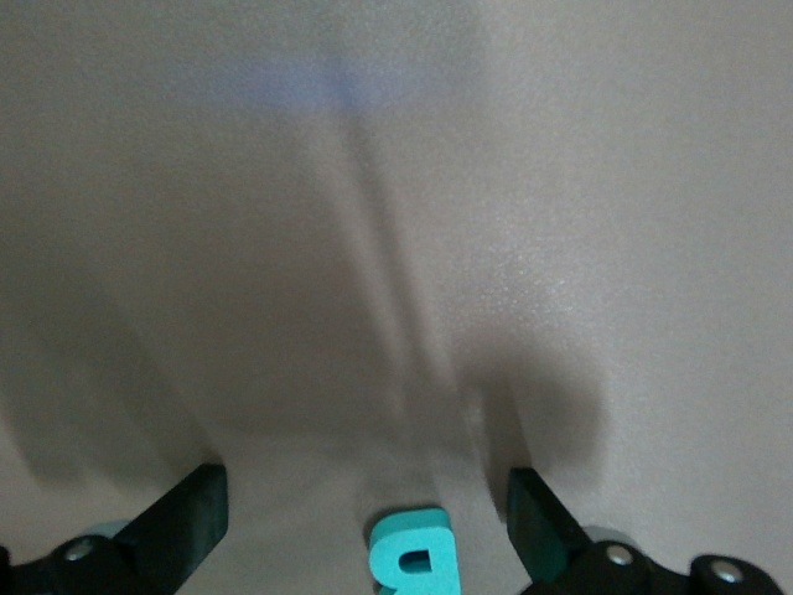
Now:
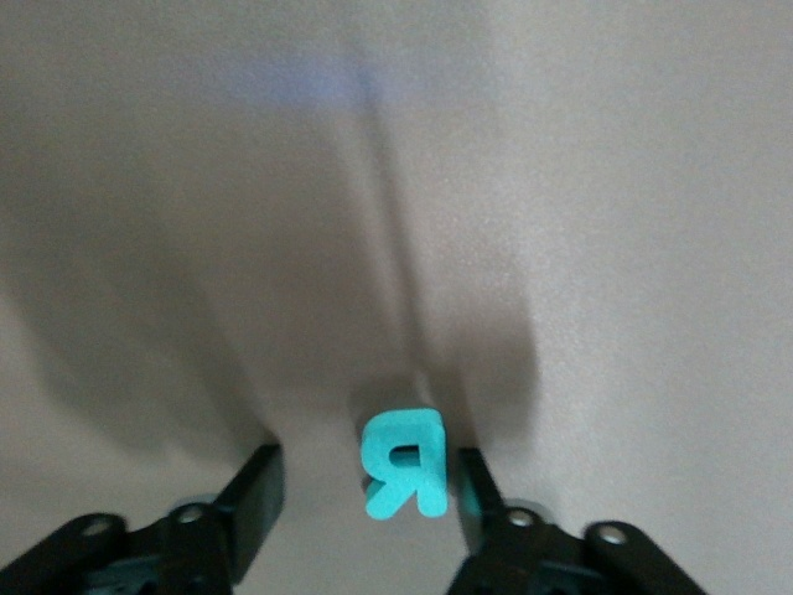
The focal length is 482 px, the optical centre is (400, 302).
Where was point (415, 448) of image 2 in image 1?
[425, 553]
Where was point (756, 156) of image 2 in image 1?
[746, 241]
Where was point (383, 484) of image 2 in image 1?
[394, 590]
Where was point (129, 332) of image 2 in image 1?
[128, 452]
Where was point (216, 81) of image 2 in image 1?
[201, 208]
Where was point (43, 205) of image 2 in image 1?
[38, 335]
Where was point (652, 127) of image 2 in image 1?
[638, 220]
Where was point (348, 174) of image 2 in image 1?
[338, 286]
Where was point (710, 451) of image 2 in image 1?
[732, 532]
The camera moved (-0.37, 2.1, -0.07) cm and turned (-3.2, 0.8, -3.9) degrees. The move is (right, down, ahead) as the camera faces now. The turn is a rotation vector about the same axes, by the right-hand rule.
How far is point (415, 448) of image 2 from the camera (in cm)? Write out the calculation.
Match in image 1: (425, 553)
Lens distortion: small
Without the rotation = (425, 553) rotated by (3.2, -0.8, 3.9) degrees = (402, 520)
Shift in y = 520 - 448 = 72 px
Pixels from centre = 520 - 302 = 218 px
Depth = (focal length · move down - pixels from centre · move ahead) / shift = (482 · 2.1 - 218 · (-0.07)) / 72 = (1012.2 - (-15.26)) / 72 = 1027.46 / 72 = 14.3 cm
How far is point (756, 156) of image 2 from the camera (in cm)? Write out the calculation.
Match in image 1: (746, 241)
Lens distortion: small
Without the rotation = (746, 241) rotated by (3.2, -0.8, 3.9) degrees = (743, 238)
Shift in y = 238 - 156 = 82 px
Pixels from centre = 238 - 302 = -64 px
Depth = (focal length · move down - pixels from centre · move ahead) / shift = (482 · 2.1 - (-64) · (-0.07)) / 82 = (1012.2 - 4.48) / 82 = 1007.72 / 82 = 12.3 cm
